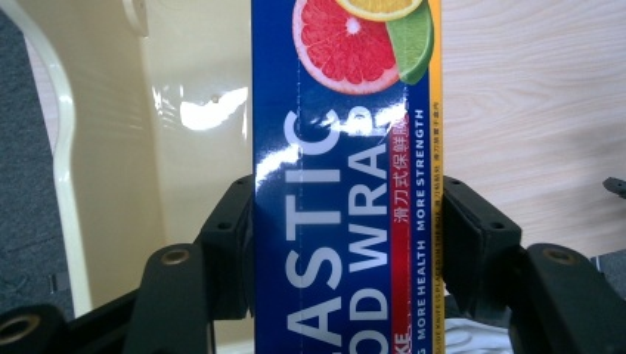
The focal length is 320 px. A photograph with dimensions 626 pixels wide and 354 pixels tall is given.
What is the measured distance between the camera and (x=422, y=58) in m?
0.084

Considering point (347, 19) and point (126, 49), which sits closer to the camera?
point (347, 19)

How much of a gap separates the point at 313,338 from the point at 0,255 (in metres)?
1.336

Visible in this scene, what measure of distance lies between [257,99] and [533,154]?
0.475 m

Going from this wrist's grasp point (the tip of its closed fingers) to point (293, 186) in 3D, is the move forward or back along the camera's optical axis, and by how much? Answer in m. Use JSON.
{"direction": "back", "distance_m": 0.031}

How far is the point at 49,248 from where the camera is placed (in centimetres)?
100.3

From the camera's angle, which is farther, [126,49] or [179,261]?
[126,49]

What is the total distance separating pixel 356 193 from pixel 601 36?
566 millimetres

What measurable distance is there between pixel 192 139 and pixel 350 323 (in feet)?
1.030

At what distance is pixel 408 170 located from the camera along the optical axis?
0.083 m

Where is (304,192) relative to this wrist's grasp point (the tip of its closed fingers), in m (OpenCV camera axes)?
(-0.012, -0.004, -0.031)

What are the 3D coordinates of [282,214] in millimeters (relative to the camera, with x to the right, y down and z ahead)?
(-8, 10, 82)

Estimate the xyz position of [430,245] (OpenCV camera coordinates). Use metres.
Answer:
(0.031, 0.018, 0.084)

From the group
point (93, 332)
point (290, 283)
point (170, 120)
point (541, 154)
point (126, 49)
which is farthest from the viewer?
point (541, 154)

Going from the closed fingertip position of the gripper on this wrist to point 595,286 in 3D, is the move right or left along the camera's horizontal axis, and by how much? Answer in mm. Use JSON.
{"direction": "right", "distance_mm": 41}

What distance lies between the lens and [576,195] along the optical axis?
1.494 feet

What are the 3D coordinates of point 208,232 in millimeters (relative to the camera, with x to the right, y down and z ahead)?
(-23, 12, 70)

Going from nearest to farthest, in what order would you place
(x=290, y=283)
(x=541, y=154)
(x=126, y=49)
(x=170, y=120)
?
(x=290, y=283) → (x=126, y=49) → (x=170, y=120) → (x=541, y=154)

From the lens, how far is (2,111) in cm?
94.7

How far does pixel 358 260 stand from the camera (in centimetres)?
8.2

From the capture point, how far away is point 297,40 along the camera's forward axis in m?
0.083

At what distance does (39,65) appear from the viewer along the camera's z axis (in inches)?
12.83

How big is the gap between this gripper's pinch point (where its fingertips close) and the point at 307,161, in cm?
3.5

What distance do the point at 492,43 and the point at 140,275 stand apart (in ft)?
1.577

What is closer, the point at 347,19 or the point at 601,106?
the point at 347,19

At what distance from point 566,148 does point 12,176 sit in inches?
54.03

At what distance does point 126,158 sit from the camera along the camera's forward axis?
274 millimetres
